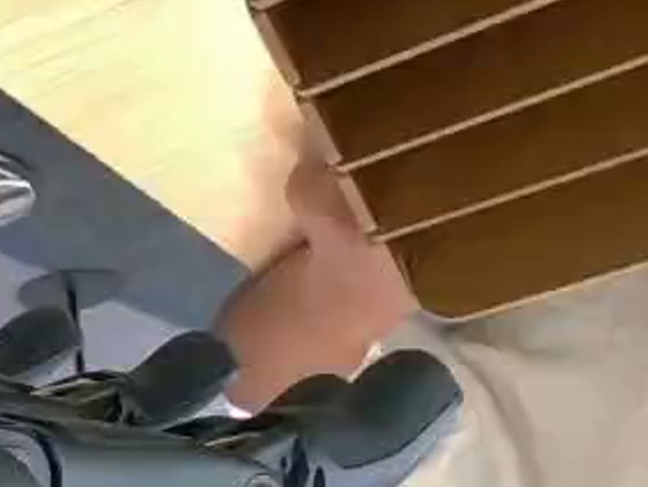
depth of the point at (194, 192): 492 mm
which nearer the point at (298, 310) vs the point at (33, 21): the point at (33, 21)
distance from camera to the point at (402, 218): 257 mm
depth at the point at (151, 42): 368 mm
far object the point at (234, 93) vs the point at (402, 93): the point at (234, 93)
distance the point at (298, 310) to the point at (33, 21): 272 mm
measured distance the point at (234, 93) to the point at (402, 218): 182 mm
